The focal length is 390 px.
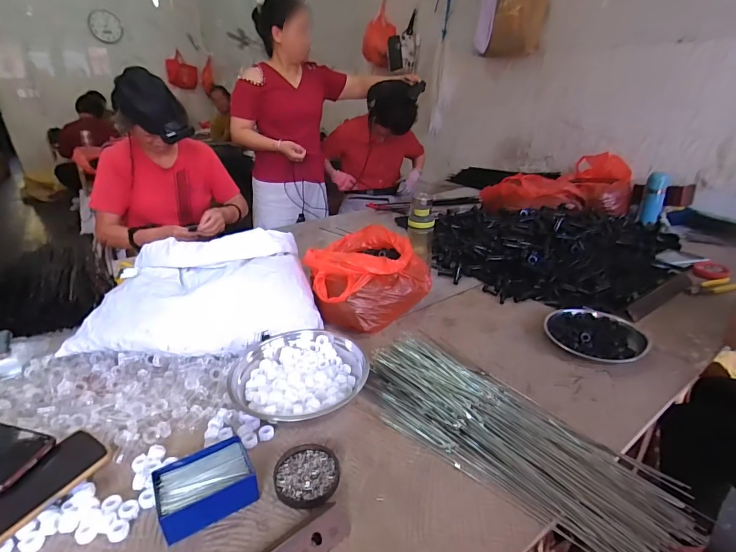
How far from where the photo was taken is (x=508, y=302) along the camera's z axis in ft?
3.172

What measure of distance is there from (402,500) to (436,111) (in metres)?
2.384

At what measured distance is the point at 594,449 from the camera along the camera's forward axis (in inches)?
22.06

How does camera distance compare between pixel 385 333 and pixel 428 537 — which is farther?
pixel 385 333

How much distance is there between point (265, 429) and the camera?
23.19 inches

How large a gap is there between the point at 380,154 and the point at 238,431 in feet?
5.329

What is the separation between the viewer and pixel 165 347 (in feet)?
2.301

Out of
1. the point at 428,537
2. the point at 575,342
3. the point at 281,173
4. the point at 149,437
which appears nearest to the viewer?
the point at 428,537

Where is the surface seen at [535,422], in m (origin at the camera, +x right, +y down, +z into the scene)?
(0.252, 0.221, 0.594)

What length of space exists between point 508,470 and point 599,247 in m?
0.836

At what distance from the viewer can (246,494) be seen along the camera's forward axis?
0.481 meters

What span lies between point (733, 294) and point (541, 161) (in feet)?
3.854

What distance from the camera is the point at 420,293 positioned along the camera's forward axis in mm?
895

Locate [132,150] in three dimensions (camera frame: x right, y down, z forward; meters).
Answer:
(-0.816, -0.435, 1.366)

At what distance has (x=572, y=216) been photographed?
120.4 centimetres

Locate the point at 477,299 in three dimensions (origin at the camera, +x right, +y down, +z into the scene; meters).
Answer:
(0.271, 0.059, 0.974)

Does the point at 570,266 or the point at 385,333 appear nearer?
the point at 385,333

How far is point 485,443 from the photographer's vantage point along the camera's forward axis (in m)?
0.562

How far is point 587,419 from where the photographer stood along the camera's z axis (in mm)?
624

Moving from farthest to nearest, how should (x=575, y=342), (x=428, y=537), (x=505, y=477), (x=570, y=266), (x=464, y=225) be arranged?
(x=464, y=225) → (x=570, y=266) → (x=575, y=342) → (x=505, y=477) → (x=428, y=537)

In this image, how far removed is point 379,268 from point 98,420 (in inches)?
21.12

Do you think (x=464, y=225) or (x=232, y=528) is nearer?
(x=232, y=528)

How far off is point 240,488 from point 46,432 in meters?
0.316
